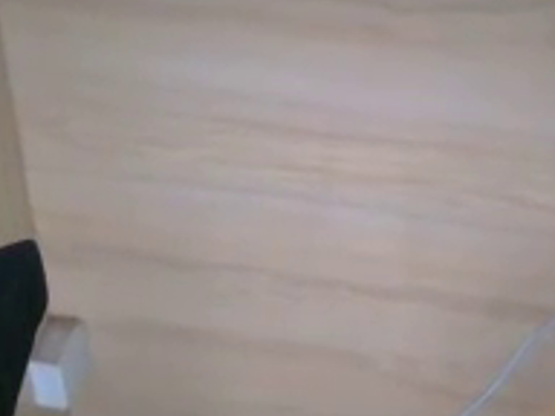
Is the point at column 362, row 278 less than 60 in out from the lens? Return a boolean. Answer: True
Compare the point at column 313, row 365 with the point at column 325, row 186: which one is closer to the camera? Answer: point at column 325, row 186
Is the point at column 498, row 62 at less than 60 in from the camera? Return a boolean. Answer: True
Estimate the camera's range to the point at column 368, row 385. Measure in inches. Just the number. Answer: 49.1
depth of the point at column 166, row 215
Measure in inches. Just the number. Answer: 44.2
